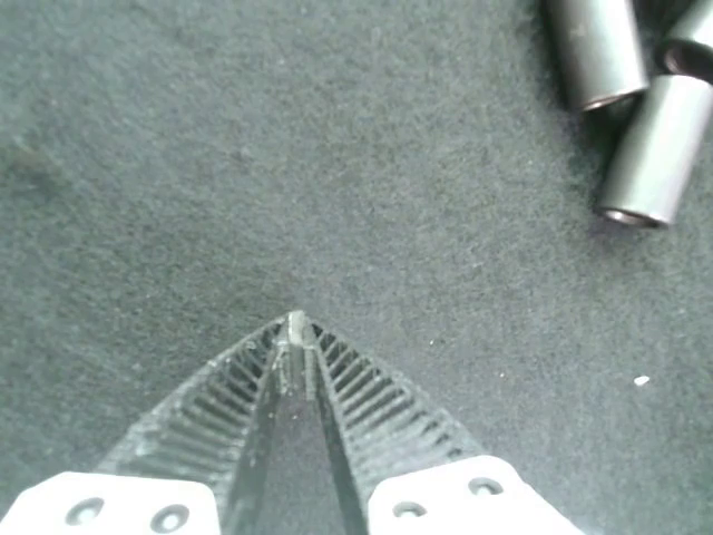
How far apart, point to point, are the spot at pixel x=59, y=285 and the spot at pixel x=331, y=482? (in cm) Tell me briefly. They're about 8.1 cm apart.
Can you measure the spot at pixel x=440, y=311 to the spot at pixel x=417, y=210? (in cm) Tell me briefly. Approximately 2.6 cm.
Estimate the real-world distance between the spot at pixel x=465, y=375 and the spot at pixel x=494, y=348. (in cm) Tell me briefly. I get 1.0 cm.
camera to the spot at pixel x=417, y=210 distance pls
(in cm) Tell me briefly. 12.6 cm from the camera.
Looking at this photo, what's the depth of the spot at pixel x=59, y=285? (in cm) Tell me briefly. Maybe 11.9 cm.
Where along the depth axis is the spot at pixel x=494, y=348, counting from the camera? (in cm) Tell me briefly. Estimated at 13.0 cm.
